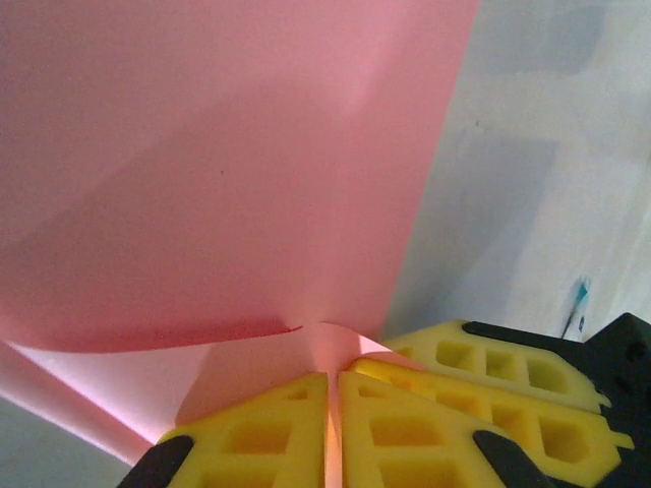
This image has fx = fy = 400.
Is the pink paper at (224,153) on the gripper's right or left side?

left

In its own camera frame, must the tool tip rise or drop to point straight at the pink paper at (224,153)?

up

